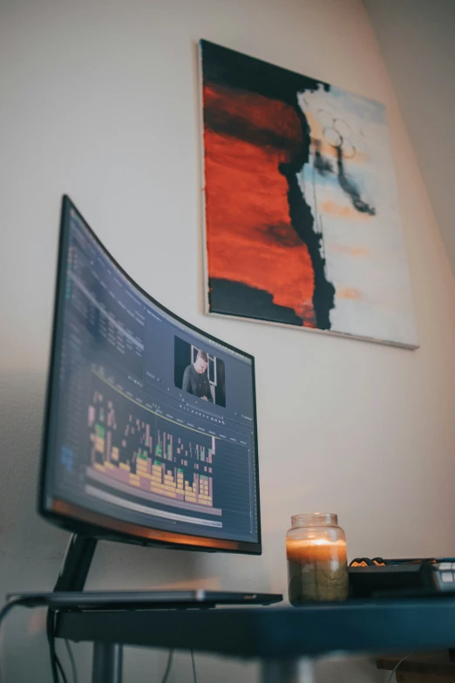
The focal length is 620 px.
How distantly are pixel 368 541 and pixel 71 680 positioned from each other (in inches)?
32.0

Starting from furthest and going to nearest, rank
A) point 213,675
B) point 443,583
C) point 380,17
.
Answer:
point 380,17 > point 213,675 > point 443,583

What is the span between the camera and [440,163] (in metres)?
2.19

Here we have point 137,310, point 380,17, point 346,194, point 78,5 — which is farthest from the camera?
point 380,17

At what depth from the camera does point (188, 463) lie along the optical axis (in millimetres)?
1091

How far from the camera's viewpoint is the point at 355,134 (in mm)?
2102

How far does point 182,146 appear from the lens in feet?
5.68

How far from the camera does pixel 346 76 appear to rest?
2.20 metres

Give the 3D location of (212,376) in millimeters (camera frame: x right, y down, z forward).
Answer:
(-30, 70, 1227)

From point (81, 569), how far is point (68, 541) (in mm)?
197

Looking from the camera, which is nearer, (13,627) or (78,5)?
(13,627)

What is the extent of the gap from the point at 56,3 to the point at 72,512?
4.75ft

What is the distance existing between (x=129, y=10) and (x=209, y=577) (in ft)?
5.09

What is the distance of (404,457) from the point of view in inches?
69.9

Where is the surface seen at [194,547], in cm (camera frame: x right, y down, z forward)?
(-6, 36, 108)

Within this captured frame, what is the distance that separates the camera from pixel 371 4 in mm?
2379

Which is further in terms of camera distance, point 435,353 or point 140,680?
point 435,353

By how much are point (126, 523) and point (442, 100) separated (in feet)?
6.26

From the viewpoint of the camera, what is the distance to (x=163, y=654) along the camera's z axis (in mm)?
1243

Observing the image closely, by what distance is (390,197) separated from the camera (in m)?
2.10

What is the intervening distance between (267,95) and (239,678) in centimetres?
163

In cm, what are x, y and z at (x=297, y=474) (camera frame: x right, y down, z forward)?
(18, 34, 156)
